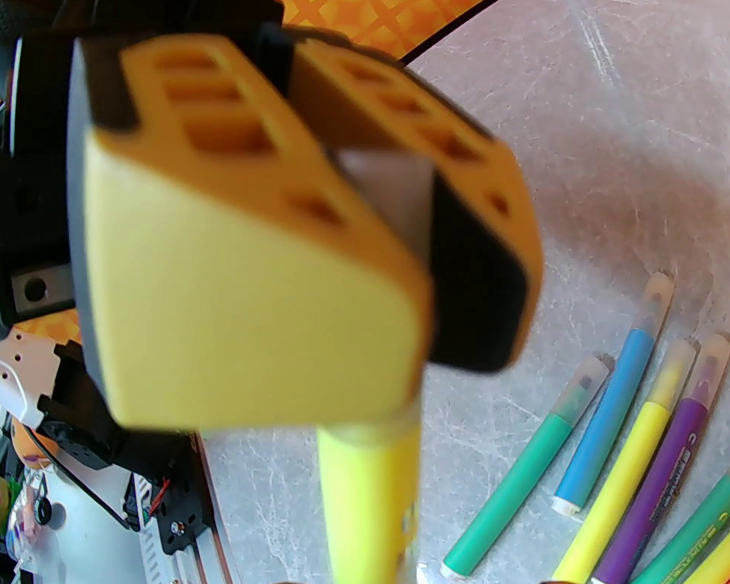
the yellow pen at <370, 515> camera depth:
6.0 cm
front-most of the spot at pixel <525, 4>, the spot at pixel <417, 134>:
The spot at pixel <417, 134>
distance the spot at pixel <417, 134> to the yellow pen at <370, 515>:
5.5 cm
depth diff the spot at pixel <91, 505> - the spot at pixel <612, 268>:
22.5 cm
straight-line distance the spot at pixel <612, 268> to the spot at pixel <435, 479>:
16.0 cm
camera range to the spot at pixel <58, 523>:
53.5 cm
